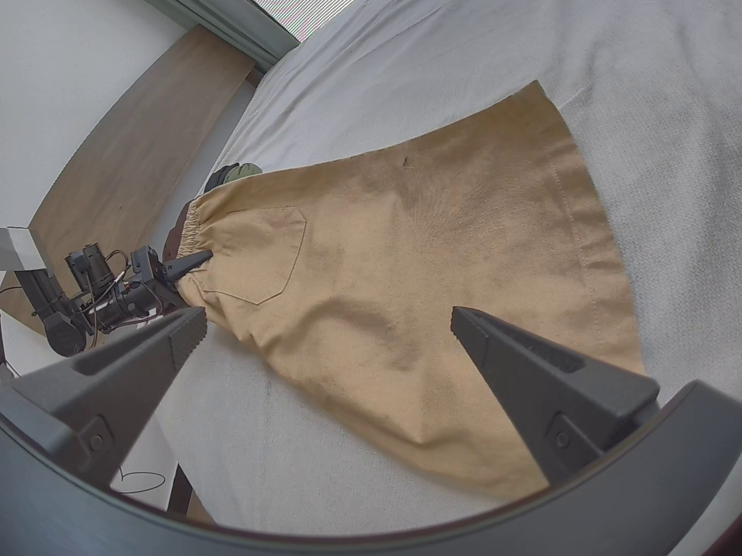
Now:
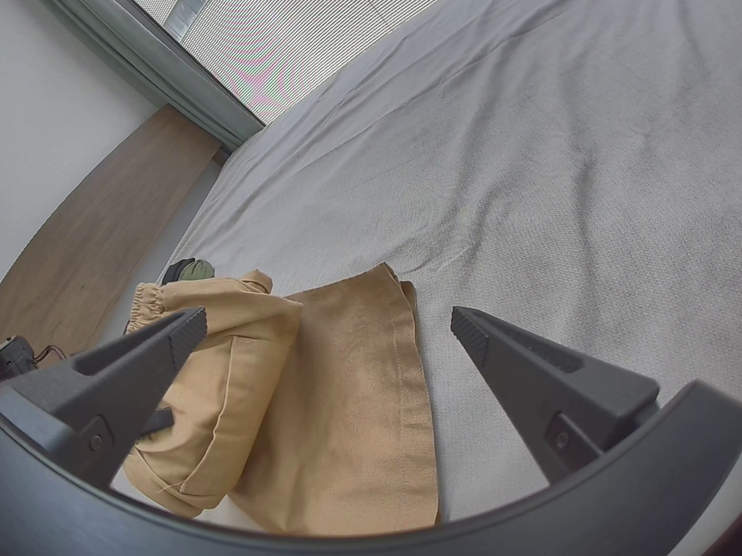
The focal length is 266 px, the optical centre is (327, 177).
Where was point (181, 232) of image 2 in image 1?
[221, 145]
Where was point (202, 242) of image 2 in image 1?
[245, 148]
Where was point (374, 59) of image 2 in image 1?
out of view
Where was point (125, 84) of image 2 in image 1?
[152, 8]
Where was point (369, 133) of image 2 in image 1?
[437, 15]
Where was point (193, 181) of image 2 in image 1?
[228, 100]
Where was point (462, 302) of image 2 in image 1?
[587, 138]
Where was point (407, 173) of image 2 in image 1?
[494, 38]
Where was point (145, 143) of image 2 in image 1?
[177, 63]
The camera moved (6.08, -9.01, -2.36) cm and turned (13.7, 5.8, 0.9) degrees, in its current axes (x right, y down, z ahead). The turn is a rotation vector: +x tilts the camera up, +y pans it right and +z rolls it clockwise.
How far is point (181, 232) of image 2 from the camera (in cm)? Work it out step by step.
Same point in image 1: (221, 145)
Lens distortion: too large to triangulate
Depth: about 108.6 cm
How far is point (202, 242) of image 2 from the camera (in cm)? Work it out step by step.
Same point in image 1: (245, 148)
Lens distortion: too large to triangulate
Depth: about 75.4 cm
